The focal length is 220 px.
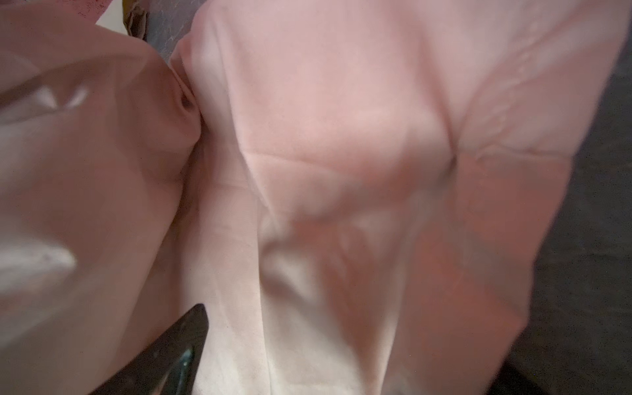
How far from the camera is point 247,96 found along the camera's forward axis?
0.113m

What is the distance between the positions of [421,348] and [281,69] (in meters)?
0.120

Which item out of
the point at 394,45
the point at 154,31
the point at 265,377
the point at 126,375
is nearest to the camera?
the point at 126,375

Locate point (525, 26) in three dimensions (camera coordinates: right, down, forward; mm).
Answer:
(64, -46, 66)

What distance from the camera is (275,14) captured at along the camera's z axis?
10.0 centimetres

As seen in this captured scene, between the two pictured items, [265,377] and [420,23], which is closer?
[420,23]

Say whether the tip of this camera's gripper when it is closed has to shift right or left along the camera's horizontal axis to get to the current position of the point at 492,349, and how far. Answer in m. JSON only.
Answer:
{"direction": "right", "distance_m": 0.056}

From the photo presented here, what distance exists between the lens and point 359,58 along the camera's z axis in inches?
3.38

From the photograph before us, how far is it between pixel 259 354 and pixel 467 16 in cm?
19.0

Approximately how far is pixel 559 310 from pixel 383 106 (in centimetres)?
8.9

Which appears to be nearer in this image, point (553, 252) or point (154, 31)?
point (553, 252)

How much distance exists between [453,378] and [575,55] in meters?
0.095

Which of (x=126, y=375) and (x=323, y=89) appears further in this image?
(x=323, y=89)

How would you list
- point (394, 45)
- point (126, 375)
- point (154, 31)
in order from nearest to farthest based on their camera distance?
point (126, 375) → point (394, 45) → point (154, 31)

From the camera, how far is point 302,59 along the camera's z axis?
97mm

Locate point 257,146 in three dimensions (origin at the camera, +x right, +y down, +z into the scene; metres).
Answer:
(-0.028, -0.022, 0.116)

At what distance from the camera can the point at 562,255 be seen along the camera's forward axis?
75 millimetres

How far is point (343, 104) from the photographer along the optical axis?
0.091 metres

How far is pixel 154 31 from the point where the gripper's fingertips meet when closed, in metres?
0.386

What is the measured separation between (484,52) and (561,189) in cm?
5.0

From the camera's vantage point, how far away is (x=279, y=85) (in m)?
0.104

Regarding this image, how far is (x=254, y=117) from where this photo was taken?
0.113 meters

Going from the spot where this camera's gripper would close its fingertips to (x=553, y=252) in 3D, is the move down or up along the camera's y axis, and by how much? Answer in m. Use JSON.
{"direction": "up", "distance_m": 0.031}

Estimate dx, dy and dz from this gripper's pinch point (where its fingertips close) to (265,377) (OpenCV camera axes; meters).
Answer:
(-0.028, 0.061, 0.049)

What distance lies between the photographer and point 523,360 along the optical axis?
0.258 feet

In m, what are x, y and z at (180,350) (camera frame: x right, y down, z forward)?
(-0.045, 0.051, 0.077)

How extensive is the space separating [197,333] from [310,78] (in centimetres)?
10.8
